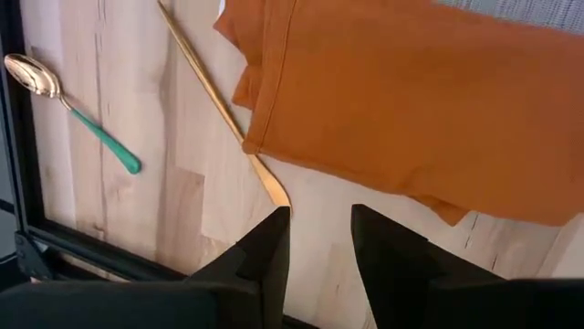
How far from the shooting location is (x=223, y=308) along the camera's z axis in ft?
0.12

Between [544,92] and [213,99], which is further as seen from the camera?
[213,99]

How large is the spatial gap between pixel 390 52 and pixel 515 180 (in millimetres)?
112

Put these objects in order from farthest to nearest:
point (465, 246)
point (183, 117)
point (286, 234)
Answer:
point (183, 117) → point (465, 246) → point (286, 234)

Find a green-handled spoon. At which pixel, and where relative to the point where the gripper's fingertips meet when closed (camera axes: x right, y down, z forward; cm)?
(67, 103), offset (-25.2, -8.7, 20.3)

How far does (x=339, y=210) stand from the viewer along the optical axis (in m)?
0.25

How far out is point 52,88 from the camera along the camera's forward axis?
304mm

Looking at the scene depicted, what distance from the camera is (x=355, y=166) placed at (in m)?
0.21

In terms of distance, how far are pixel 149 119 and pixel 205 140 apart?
65 mm

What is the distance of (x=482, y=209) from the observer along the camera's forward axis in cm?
19.8

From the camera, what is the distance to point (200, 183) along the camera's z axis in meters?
0.29

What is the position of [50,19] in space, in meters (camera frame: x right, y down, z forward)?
(-0.242, -0.146, 0.290)

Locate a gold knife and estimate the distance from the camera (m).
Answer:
[224,108], 0.254 m

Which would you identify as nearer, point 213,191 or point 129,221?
point 213,191

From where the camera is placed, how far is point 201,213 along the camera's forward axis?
0.30 m

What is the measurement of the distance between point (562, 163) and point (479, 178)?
4.3 centimetres

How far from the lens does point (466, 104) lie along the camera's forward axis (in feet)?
0.58

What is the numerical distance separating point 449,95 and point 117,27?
28.6 cm

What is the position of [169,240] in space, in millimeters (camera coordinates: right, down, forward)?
(-137, 80, 322)
